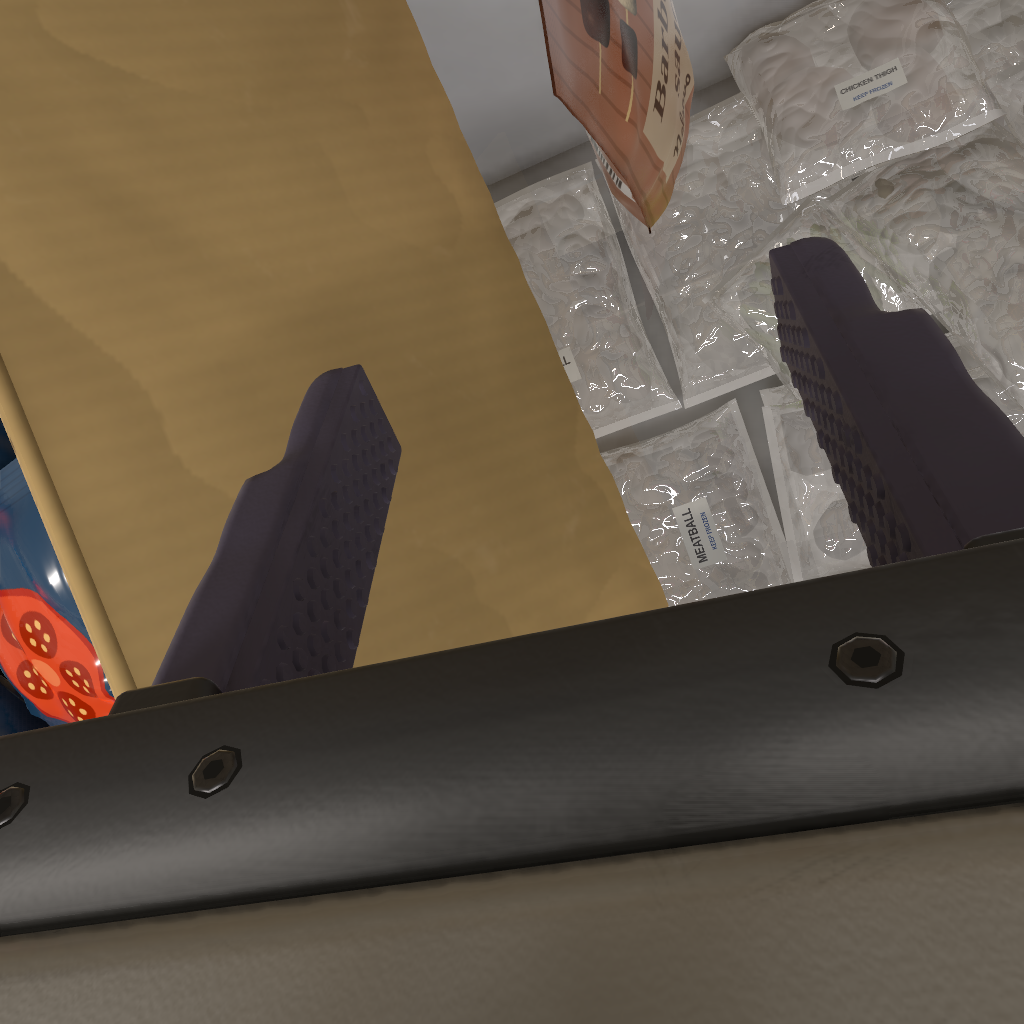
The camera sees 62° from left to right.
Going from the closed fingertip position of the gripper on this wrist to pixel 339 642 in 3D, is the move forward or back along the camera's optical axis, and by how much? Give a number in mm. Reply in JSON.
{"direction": "back", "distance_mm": 32}

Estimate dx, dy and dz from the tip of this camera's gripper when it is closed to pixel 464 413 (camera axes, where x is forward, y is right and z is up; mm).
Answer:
(114, -25, 3)

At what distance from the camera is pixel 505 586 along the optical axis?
25.7cm

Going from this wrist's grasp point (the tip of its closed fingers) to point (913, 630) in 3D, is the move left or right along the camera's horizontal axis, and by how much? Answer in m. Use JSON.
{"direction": "right", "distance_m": 0.018}

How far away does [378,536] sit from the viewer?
0.142 meters

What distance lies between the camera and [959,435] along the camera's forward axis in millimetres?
89

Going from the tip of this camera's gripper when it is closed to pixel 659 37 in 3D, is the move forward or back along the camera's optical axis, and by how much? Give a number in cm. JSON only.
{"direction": "forward", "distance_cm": 14.9}

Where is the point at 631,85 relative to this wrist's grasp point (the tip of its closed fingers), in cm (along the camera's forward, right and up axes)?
(12.0, 2.8, 10.8)

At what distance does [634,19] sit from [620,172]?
0.046 meters

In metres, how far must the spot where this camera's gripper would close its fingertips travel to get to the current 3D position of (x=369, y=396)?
0.036

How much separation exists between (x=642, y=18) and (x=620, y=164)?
0.048 meters

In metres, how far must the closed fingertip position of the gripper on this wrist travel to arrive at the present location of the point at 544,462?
0.123

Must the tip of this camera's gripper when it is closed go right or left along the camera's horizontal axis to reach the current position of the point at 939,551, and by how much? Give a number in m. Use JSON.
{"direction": "right", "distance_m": 0.030}

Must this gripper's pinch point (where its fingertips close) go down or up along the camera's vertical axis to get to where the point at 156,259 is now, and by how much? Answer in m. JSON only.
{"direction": "up", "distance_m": 0.042}

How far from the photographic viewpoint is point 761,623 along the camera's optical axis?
6.3cm

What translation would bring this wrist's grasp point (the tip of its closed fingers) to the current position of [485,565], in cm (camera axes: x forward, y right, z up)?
(10.5, -1.8, -4.3)

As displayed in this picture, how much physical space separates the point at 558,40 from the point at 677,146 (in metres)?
0.138

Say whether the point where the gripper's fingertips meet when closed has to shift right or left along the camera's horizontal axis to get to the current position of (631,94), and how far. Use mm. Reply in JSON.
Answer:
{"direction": "right", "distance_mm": 28}

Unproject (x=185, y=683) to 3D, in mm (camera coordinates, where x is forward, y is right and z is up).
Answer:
(93, -36, -19)

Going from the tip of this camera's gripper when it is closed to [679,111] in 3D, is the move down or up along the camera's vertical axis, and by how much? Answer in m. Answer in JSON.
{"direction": "up", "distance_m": 0.132}
